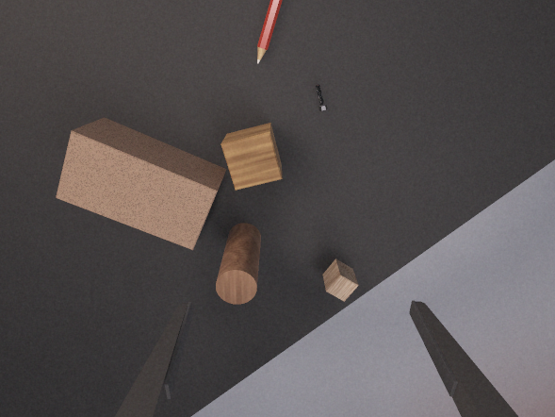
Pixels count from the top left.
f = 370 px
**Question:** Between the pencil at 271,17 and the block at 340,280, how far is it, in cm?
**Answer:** ~24.4 centimetres

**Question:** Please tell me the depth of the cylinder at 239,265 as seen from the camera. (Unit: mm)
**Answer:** ~301 millimetres

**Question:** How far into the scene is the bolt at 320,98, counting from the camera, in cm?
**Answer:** ~32.0 centimetres

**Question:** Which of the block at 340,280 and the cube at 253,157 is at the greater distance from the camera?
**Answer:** The block

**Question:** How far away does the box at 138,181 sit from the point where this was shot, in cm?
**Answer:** ~29.2 centimetres

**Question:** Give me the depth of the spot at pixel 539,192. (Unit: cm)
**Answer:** ~123.4 centimetres

